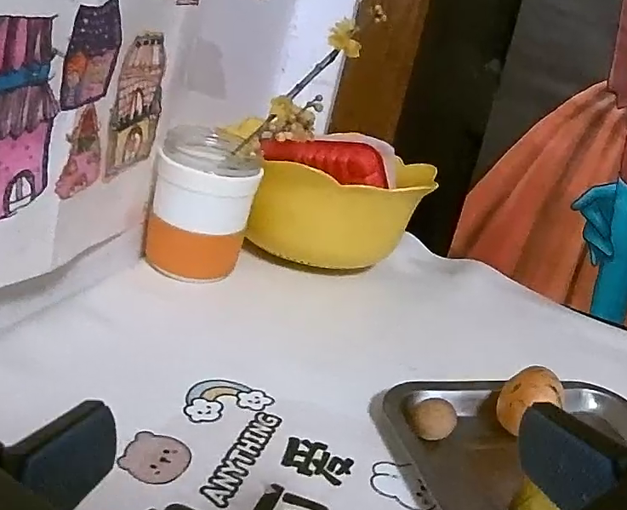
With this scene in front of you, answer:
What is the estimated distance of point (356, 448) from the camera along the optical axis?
34.3cm

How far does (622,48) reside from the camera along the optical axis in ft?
2.625

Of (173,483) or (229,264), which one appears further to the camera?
(229,264)

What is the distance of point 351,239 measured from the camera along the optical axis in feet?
1.807

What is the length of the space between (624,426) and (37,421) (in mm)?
384

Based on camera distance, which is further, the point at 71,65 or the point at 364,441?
the point at 364,441

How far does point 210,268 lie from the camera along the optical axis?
1.617 feet

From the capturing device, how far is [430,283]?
2.023ft

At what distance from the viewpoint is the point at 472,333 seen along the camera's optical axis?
531 mm

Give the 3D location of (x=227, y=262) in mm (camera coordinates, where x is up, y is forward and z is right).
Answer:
(-6, 502, -69)

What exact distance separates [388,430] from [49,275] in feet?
0.782

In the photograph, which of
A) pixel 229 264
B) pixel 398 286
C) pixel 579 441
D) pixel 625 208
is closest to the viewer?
pixel 579 441

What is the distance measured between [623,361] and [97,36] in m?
0.532

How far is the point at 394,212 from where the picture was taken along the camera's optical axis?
0.552m

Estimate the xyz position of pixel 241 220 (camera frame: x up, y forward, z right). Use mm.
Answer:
(26, 488, -56)

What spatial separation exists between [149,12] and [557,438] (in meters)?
0.379

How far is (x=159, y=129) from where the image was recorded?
1.558ft

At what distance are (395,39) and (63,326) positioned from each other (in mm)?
481

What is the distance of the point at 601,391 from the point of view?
433 mm

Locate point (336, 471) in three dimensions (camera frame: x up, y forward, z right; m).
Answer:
(-0.113, 0.318, 0.012)

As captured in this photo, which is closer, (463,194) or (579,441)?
(579,441)

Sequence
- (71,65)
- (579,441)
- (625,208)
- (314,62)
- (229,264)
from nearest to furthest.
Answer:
(579,441), (71,65), (229,264), (314,62), (625,208)

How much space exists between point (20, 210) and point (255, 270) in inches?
10.00
